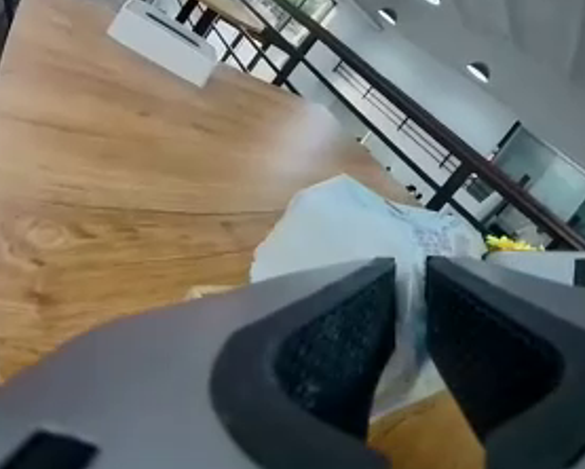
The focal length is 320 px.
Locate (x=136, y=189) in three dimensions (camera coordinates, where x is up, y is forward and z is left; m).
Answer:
(0.039, 0.359, 0.170)

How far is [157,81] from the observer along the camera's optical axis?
0.531 meters

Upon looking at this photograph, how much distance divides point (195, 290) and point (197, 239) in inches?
6.01

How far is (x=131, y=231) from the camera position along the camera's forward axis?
0.322 m

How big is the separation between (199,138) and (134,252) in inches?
9.97

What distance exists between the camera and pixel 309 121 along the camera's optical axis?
0.909 meters

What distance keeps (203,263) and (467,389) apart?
29.4 centimetres

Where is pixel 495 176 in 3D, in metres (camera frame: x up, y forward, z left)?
(0.183, 1.077, -0.779)

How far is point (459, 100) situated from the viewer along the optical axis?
17.680ft

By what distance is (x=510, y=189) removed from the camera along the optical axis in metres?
1.052

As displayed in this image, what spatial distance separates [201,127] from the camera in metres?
0.525

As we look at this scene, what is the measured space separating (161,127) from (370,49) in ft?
21.842

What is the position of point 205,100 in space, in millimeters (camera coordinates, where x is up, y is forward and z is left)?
(243, 602, 178)

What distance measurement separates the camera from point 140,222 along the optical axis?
33.5 cm

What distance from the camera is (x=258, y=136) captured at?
2.086 ft

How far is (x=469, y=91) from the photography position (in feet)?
17.136
